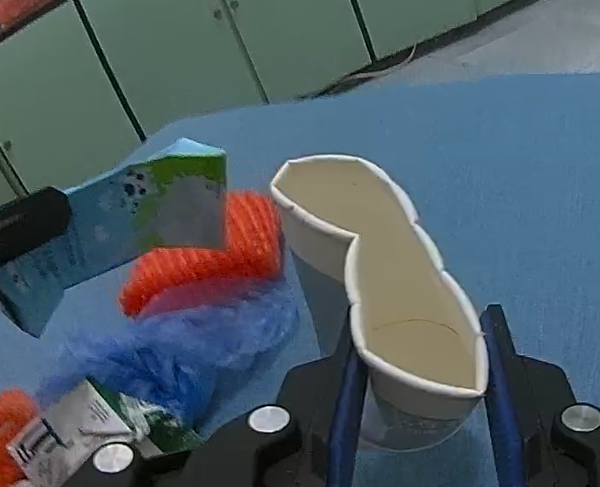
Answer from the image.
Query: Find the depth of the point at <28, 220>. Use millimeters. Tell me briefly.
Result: Estimated at 172 mm.
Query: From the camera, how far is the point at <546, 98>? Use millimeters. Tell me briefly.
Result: Maybe 332 mm.
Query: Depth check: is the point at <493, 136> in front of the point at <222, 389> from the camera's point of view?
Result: nope
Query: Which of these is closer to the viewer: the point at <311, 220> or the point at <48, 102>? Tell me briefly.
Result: Looks like the point at <311, 220>.
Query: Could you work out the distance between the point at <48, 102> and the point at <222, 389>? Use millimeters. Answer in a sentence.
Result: They're about 1507 mm apart.
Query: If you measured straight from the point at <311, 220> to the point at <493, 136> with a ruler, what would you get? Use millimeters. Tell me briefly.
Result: Best guess: 232 mm.
